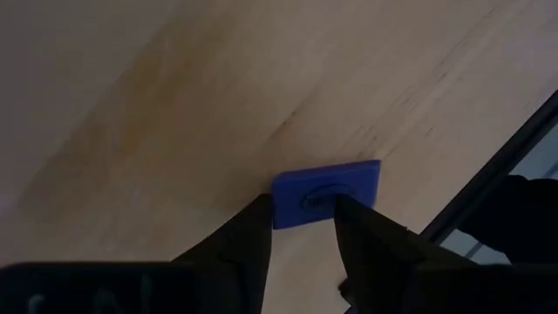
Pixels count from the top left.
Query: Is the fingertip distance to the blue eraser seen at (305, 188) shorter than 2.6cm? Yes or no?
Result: Yes.
